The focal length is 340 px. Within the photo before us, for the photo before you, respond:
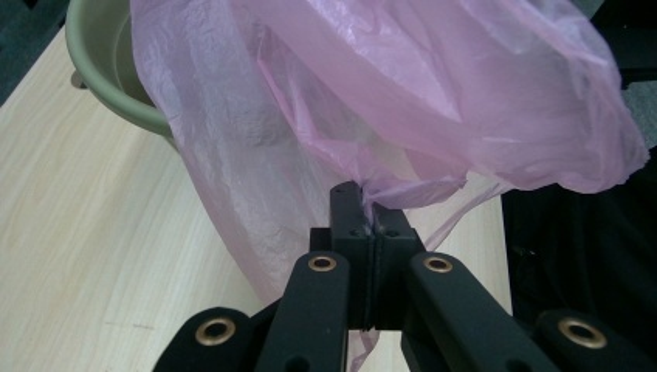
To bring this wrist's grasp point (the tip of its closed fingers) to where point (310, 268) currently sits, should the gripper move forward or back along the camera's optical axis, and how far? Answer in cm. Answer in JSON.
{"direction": "back", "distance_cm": 4.3}

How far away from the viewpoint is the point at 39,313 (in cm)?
30.4

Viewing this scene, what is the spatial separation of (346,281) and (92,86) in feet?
0.571

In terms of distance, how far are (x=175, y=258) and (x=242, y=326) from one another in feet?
0.993

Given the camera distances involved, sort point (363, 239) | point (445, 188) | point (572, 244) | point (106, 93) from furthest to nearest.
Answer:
point (572, 244)
point (106, 93)
point (445, 188)
point (363, 239)

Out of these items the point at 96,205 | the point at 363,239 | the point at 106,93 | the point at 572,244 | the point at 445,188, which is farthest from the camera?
the point at 572,244

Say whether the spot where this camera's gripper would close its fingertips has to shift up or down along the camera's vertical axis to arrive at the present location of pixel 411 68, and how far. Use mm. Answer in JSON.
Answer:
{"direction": "up", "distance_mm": 49}

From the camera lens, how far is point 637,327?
331mm

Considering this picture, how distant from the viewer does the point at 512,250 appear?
1.505 ft

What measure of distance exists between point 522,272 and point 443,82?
412 mm

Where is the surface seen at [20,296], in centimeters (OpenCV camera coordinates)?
(-28.6, 10.3, 31.1)

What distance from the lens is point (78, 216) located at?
0.347m

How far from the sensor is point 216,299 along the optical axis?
30.8 centimetres

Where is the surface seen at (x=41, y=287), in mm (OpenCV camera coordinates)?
(-271, 96, 315)

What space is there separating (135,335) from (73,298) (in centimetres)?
7.4

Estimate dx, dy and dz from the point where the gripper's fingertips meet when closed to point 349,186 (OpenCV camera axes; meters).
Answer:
(-0.002, -0.007, 0.009)

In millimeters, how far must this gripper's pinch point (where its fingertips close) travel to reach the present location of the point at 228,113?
86

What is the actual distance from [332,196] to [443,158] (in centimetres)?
5.2

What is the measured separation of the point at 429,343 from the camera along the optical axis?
7.0 cm

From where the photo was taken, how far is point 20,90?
428mm

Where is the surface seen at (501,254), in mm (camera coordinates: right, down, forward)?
(167, 67, 324)

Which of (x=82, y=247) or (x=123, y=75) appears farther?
(x=82, y=247)

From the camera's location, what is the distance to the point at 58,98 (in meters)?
0.422

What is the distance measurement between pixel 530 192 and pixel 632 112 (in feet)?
3.775

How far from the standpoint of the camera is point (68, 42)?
0.595ft

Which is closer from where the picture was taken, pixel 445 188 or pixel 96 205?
pixel 445 188

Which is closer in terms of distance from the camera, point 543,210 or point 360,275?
point 360,275
